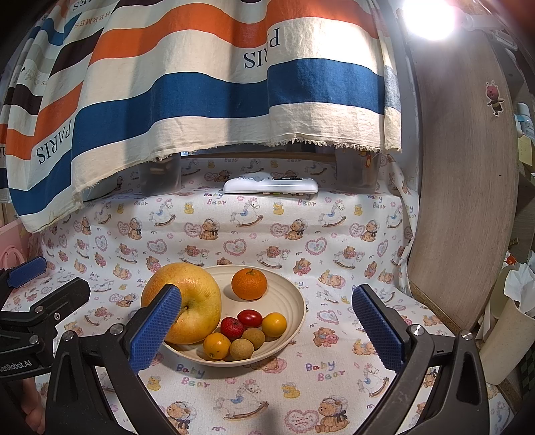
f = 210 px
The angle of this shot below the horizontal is 15°.
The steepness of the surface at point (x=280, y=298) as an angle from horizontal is 17°.
